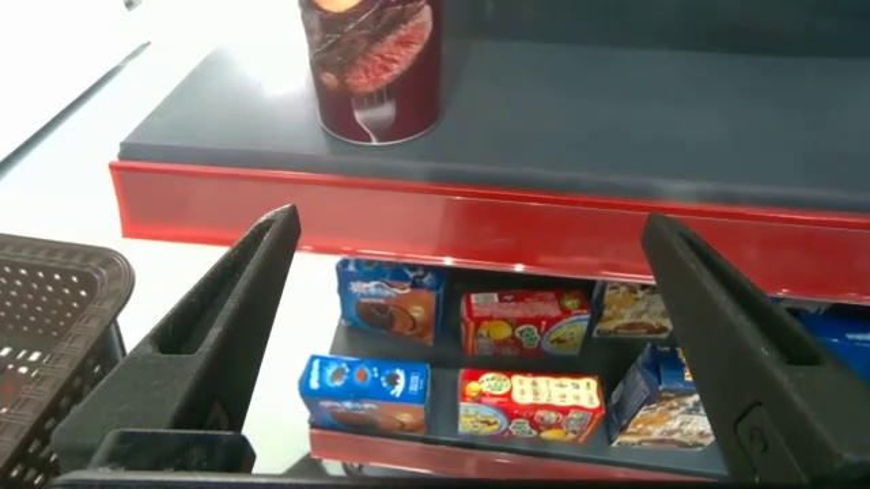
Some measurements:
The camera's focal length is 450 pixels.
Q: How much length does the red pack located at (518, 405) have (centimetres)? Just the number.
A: 15.4
